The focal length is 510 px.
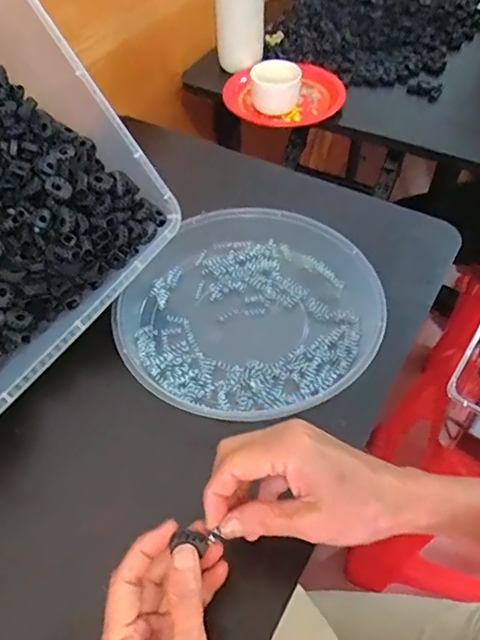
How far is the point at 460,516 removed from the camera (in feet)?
0.958

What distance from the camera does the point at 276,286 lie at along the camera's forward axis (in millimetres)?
498

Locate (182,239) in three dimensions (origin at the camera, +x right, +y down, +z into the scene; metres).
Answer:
(-0.060, -0.084, 0.528)

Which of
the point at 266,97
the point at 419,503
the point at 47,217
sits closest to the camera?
the point at 419,503

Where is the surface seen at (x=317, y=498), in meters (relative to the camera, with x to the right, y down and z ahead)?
(0.044, 0.100, 0.283)

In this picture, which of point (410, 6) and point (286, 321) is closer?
point (286, 321)

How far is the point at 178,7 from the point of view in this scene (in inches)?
28.72

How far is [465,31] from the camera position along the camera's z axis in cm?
86.0

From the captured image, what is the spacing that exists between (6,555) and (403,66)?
32.29 inches

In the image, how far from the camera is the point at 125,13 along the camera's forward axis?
0.745 meters

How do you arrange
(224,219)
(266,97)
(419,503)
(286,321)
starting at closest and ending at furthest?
(419,503) → (286,321) → (224,219) → (266,97)

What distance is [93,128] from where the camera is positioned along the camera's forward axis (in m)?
0.439

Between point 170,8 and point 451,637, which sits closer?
point 451,637

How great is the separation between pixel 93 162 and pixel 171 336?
0.550 ft

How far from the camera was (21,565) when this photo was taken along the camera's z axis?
1.511 feet

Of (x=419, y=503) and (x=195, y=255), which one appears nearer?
(x=419, y=503)

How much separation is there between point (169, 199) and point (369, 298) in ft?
0.677

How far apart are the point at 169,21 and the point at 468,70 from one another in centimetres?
48.2

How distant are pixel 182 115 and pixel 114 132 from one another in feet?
1.507

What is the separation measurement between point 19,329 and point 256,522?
24.9 cm

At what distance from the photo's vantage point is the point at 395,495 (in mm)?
284

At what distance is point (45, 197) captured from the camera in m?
0.425

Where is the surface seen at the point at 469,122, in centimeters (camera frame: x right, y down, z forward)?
(37.6, -32.3, 82.4)
